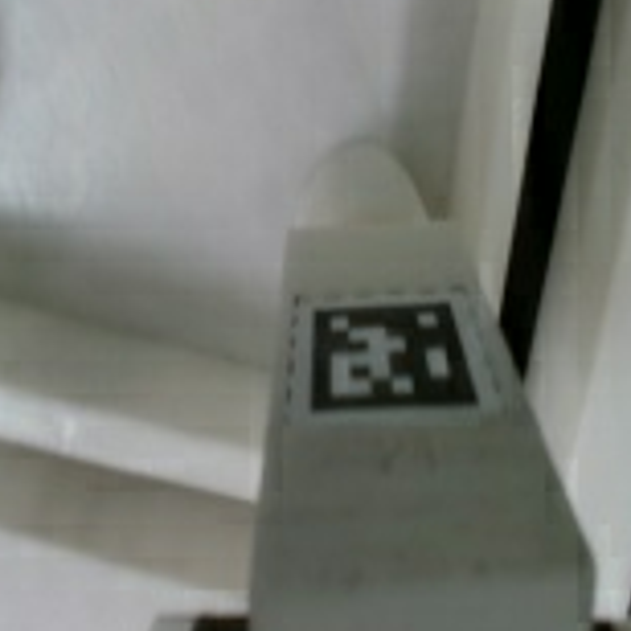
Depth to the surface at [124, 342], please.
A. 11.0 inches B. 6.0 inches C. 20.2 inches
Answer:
B
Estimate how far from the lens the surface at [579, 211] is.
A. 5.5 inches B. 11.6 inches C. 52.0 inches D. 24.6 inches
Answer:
A
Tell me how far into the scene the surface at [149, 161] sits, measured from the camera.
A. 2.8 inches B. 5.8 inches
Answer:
B
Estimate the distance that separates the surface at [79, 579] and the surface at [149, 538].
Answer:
0.6 inches.
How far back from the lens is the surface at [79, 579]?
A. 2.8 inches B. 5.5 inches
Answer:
B
